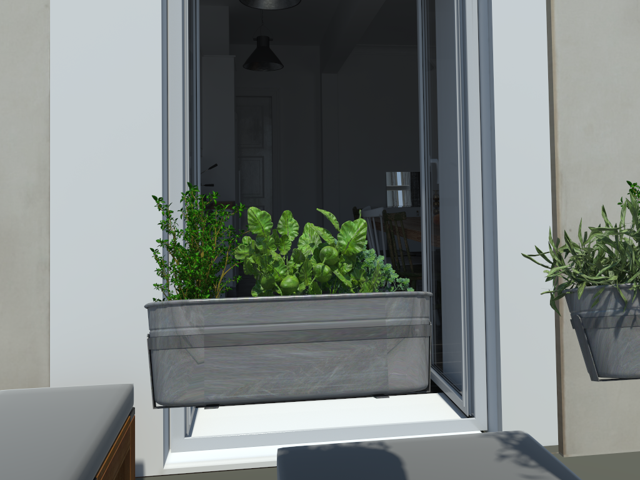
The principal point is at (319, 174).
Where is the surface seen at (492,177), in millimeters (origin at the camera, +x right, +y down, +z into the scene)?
(652, 13, 2082)

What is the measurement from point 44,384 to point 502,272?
1.60m

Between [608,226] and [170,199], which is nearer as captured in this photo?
[608,226]

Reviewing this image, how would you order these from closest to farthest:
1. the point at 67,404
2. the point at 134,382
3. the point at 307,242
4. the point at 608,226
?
the point at 307,242 < the point at 608,226 < the point at 67,404 < the point at 134,382

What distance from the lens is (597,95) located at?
2011mm

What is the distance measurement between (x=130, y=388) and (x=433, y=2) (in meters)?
12.0

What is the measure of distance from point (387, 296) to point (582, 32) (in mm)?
1580

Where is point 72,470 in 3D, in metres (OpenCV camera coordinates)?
(-0.52, 0.62, 1.15)

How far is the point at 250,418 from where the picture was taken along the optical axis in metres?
2.27

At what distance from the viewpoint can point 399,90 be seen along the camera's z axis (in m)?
8.20

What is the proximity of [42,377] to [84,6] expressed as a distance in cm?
123

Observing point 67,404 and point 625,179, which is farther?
point 625,179

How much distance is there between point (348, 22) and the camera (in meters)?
5.72

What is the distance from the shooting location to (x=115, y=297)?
73.3 inches

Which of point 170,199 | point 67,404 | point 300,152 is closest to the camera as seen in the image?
point 67,404

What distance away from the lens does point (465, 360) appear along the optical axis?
220 centimetres

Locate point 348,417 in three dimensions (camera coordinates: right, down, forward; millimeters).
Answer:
(117, 1002, 2266)

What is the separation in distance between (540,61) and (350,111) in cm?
605

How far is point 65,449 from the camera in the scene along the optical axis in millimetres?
1247

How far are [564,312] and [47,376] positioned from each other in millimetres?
1756

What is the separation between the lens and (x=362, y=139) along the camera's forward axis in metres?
8.11

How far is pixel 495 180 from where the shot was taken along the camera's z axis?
2.05 meters

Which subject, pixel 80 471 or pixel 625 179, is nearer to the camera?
pixel 80 471
